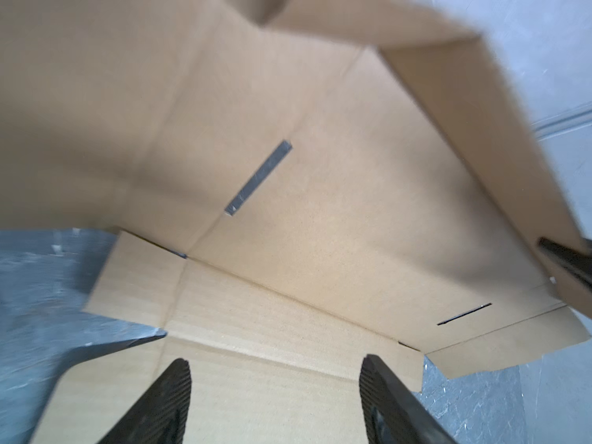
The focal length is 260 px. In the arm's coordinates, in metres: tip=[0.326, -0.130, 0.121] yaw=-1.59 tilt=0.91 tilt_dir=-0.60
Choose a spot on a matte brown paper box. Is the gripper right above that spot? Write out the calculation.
Matte brown paper box: at (435, 166)
Spot straight below the gripper: (274, 377)
Gap right in the picture ≈ 0.085 m
Gap up in the picture ≈ 0.090 m
Picture right, in the arm's axes = (cos(yaw), sin(yaw)) = (cos(-1.59), sin(-1.59)) = (-0.019, -1.000)
Picture up, in the arm's axes = (-sin(yaw), cos(yaw)) = (1.000, -0.019)
Move = gap right · picture right + gap up · picture up = 0.085 · (-0.019, -1.000) + 0.090 · (1.000, -0.019) = (0.088, -0.087) m
Goal = tip + move = (0.326, -0.130) + (0.088, -0.087) = (0.414, -0.217) m
Length of the move = √(0.088² + (-0.087)²) = 0.124 m
Lined up (within 0.02 m)? 0.124 ≥ 0.02, so no
